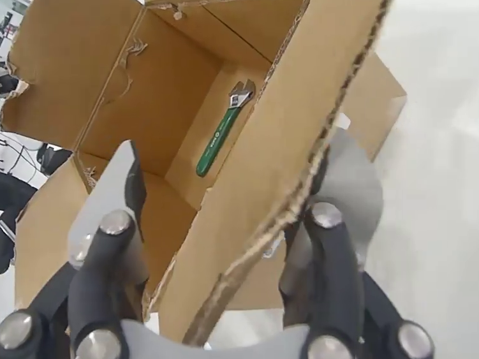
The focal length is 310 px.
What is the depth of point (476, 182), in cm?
21.8
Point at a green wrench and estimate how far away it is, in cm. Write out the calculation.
Position in the image: (224, 129)
Edge pixels: (195, 173), (249, 80)
Size in the image = √((249 − 195)² + (173 − 80)²) = 108 px
True size ≈ 15.1 cm
Distance from the camera = focal length × true size ÷ size in the image = 310 × 15.1 ÷ 108 = 43.3 cm
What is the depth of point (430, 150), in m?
0.247
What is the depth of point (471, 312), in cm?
19.9
